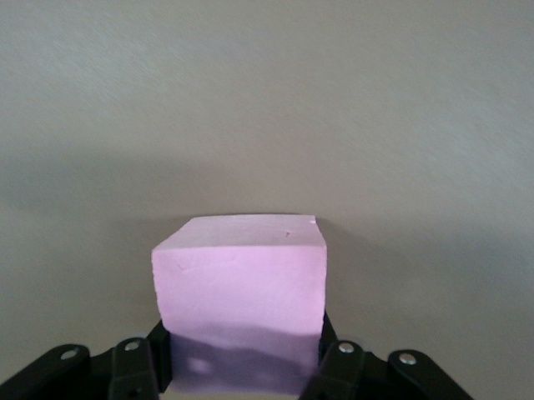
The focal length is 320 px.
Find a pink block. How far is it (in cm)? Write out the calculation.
Pixel: (239, 279)
Edges: (158, 304), (324, 304)
Size in the image = 324 - 158 = 166 px
True size ~ 6.0 cm
Depth = focal length * true size / size in the image = 320 * 6.0 / 166 = 11.6 cm
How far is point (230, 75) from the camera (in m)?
0.169
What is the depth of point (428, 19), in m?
0.162
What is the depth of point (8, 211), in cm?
18.5
